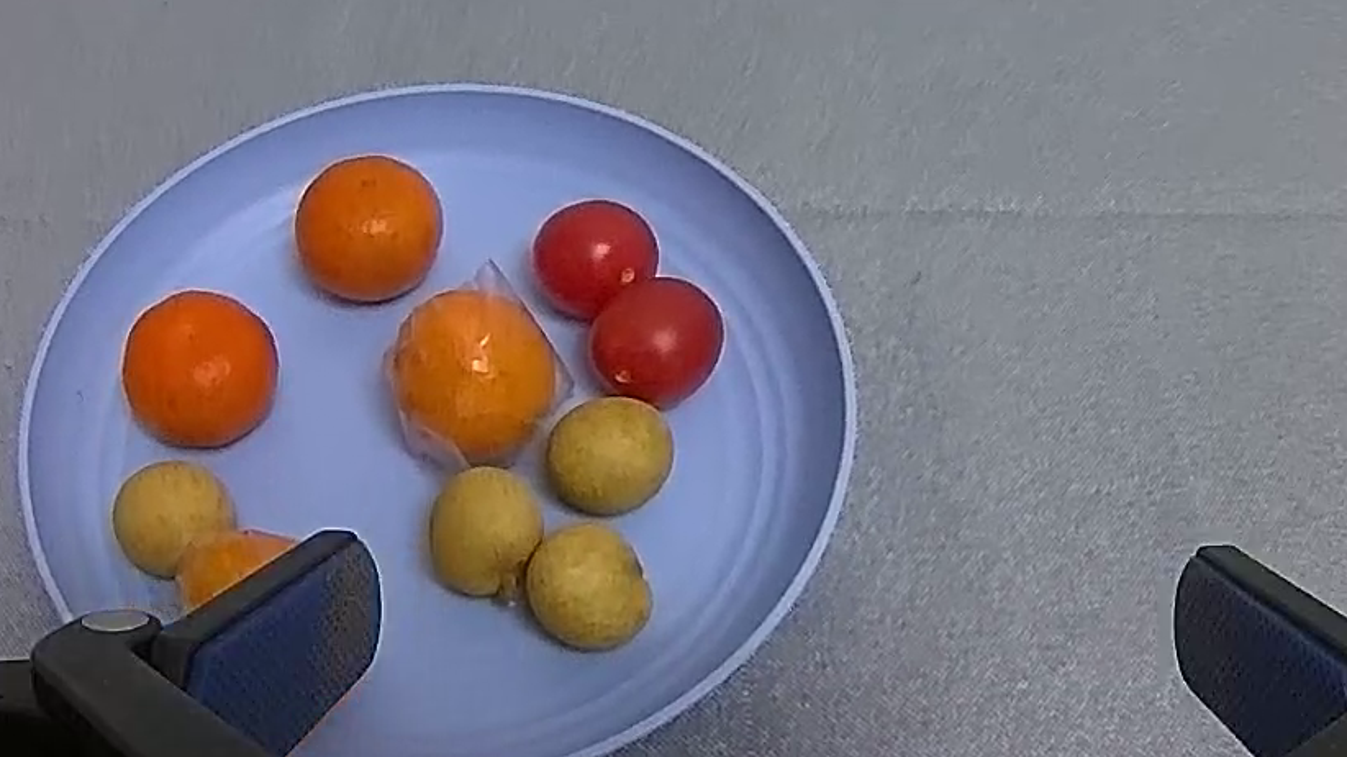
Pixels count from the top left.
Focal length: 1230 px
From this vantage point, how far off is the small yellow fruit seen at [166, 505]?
Roughly 9.9 inches from the viewpoint.
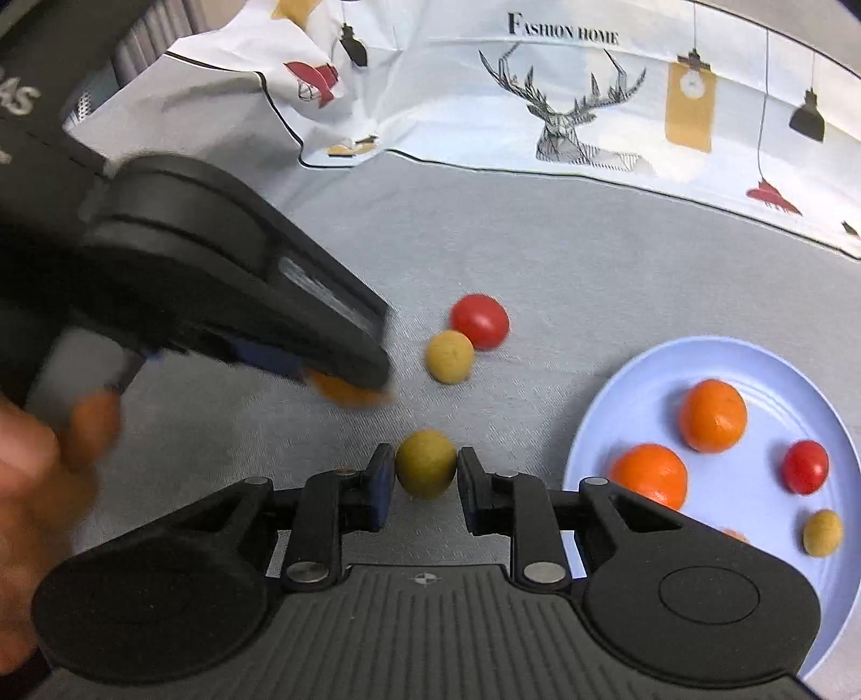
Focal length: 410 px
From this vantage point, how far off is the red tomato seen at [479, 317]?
Roughly 8.7 inches from the viewpoint.
